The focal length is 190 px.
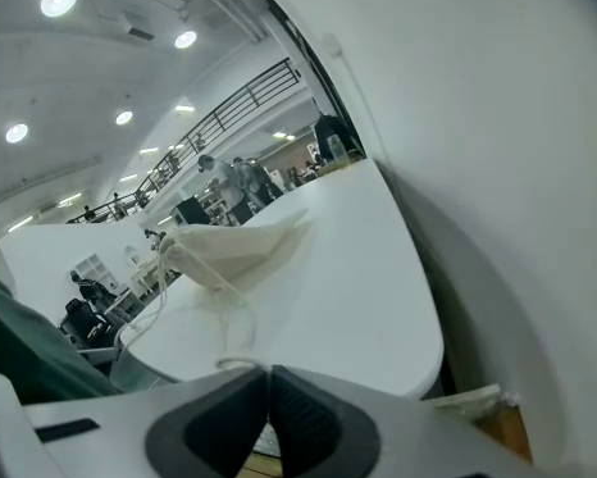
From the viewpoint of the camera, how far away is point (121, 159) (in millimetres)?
6024

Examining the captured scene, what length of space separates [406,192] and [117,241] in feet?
25.792

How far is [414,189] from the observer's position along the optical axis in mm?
627

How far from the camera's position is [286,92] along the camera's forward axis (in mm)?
4962

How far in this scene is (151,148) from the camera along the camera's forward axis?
6.436 m

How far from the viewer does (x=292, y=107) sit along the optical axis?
5.179 metres

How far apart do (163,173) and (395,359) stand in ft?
30.889

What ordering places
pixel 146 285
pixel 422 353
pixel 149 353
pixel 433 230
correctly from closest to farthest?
pixel 422 353
pixel 149 353
pixel 433 230
pixel 146 285

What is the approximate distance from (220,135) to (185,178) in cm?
246.0

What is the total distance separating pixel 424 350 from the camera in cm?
11.8

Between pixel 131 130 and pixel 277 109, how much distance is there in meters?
5.613

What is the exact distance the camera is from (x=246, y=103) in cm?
568.3

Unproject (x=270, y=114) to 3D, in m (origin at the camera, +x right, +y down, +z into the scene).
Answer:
(-0.724, -3.764, 5.373)

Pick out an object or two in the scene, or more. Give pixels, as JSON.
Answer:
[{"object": "bag", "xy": [238, 240]}, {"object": "string", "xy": [228, 359]}]

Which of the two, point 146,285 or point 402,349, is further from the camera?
point 146,285

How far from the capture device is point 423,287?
0.564 feet

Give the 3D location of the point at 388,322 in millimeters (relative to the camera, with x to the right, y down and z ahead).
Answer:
(82, 71, 155)

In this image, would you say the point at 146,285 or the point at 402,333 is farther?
the point at 146,285
